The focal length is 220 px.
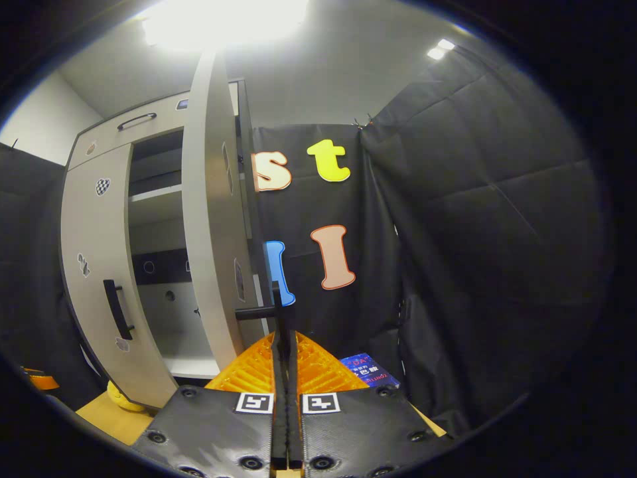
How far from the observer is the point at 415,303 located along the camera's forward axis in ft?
3.059

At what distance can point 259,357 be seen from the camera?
99 millimetres

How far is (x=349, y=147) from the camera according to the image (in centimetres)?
106.8

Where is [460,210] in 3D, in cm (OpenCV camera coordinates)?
(47.4, -10.8, 58.6)

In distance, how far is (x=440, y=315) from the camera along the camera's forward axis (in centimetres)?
75.6

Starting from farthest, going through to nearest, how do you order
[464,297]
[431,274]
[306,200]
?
1. [306,200]
2. [431,274]
3. [464,297]

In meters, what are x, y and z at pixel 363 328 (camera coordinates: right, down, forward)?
(0.239, 0.503, 0.964)

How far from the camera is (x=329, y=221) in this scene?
0.973 meters

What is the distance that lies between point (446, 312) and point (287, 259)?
2.411 ft

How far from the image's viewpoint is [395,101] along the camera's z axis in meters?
0.770

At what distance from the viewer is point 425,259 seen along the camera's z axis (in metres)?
0.824

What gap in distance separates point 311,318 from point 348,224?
0.518 meters

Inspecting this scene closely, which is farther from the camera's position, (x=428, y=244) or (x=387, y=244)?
(x=387, y=244)

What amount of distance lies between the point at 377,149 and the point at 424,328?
3.364 feet

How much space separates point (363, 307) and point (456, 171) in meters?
0.780

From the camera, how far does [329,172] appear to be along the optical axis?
101.0 centimetres

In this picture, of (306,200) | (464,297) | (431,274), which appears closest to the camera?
(464,297)

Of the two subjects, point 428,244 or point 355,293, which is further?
point 355,293

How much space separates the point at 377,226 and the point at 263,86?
3.924 feet

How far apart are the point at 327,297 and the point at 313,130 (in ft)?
3.215

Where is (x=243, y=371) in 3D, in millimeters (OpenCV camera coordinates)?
(-35, 77, 84)

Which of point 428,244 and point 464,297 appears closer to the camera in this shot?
point 464,297

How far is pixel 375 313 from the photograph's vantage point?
0.976 meters
